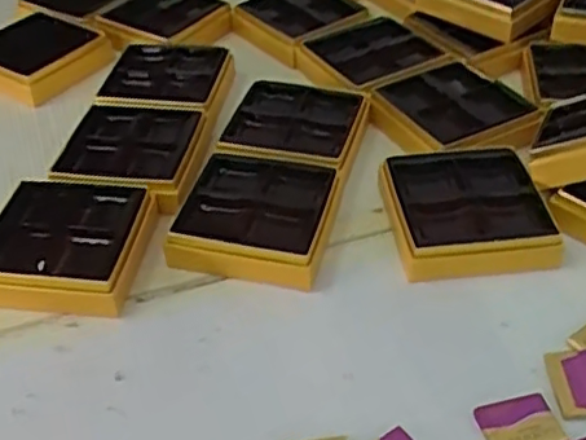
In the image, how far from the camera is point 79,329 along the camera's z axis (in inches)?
18.15

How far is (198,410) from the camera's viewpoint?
0.416 metres

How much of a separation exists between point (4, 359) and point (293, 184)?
22.0cm

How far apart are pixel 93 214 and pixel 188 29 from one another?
265 mm

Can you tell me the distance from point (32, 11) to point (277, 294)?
0.474m

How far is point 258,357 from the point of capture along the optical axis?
44.0cm

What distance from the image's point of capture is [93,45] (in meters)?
0.690

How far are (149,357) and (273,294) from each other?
8.7cm

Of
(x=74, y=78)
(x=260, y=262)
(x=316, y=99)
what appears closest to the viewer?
(x=260, y=262)

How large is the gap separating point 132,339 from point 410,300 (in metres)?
0.173

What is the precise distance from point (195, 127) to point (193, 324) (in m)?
0.180

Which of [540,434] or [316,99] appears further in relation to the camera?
[316,99]

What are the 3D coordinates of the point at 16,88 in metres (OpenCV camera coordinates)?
(-0.248, -0.118, 0.666)

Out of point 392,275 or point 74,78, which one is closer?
point 392,275

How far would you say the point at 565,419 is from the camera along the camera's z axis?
407 millimetres

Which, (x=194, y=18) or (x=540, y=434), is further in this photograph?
(x=194, y=18)

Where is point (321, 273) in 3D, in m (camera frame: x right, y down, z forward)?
(0.018, 0.035, 0.489)

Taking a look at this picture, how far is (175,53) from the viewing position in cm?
67.6

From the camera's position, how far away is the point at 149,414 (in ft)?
1.369

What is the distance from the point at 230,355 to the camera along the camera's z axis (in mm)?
443

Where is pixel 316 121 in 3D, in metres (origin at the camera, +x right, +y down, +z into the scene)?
(0.018, -0.078, 0.596)

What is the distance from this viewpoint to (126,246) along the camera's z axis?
47.5 cm

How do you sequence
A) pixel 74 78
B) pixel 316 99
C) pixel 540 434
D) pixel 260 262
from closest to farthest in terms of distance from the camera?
pixel 540 434, pixel 260 262, pixel 316 99, pixel 74 78
